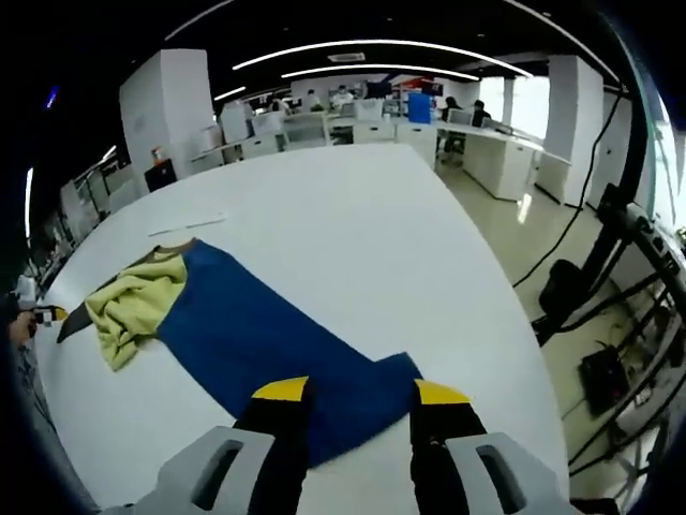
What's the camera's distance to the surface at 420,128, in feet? Approximately 5.8ft.
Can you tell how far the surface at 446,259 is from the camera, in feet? Approximately 0.9ft.
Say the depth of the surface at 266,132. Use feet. Approximately 6.3ft.
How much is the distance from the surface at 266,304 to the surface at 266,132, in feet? Approximately 8.0ft.
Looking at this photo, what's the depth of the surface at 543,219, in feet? Approximately 6.4ft.
